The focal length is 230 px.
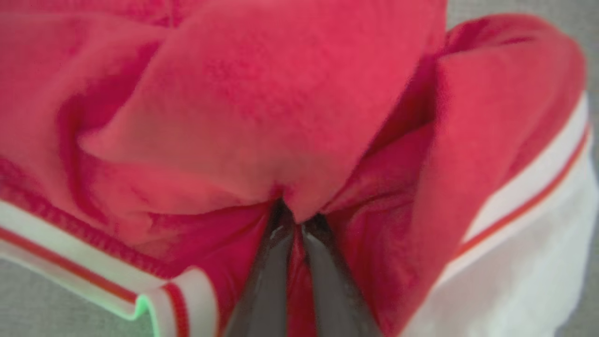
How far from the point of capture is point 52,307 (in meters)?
0.115

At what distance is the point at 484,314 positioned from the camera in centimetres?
10.4

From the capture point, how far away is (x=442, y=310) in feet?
0.342

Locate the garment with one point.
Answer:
(290, 103)

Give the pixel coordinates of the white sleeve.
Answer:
(529, 262)

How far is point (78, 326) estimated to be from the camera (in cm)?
11.3
